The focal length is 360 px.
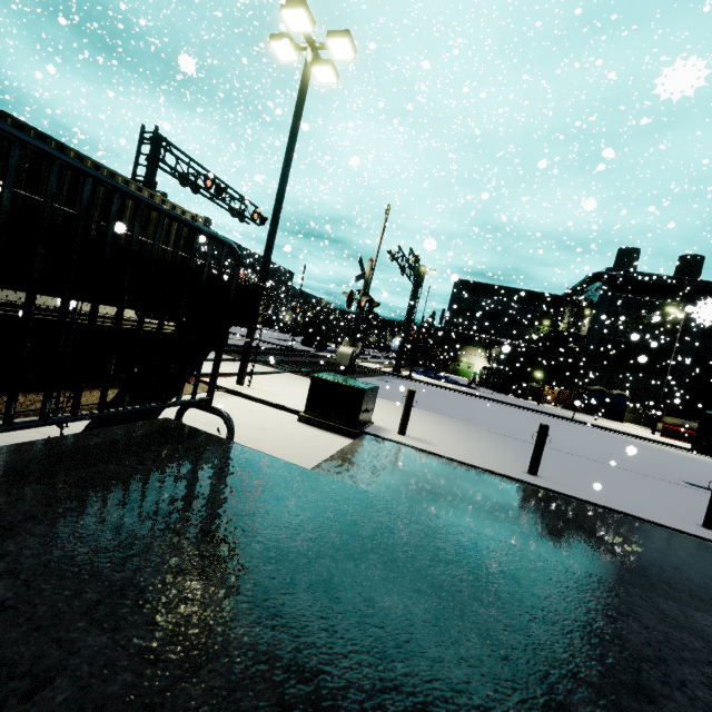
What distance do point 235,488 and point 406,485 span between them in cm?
493

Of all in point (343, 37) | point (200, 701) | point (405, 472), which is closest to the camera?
point (200, 701)

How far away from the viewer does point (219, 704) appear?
60 cm

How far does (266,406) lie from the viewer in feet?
30.3

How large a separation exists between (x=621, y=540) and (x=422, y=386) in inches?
813

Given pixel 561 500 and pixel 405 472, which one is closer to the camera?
pixel 405 472

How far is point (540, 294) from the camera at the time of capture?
5291 cm

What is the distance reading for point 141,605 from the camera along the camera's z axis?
755 mm

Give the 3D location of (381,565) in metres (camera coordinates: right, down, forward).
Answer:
(0.08, 0.64, 1.08)

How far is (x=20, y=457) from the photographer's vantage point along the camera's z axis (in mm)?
1214

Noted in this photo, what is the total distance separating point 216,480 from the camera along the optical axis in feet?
4.51

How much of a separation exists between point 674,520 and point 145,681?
971cm

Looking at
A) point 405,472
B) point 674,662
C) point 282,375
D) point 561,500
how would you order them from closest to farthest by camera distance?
point 674,662 < point 405,472 < point 561,500 < point 282,375

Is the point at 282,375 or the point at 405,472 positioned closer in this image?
the point at 405,472

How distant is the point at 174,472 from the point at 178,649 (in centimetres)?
78

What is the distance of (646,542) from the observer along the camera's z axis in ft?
18.9

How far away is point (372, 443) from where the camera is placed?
784 cm

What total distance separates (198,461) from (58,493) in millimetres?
491

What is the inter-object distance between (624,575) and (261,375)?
11.2 meters

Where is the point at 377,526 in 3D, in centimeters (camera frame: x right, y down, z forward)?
(8, 63, 130)

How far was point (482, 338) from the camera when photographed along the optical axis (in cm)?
5391

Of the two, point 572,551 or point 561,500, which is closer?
point 572,551

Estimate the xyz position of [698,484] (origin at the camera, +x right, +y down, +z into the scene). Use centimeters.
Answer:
(1240, 466, 1291)
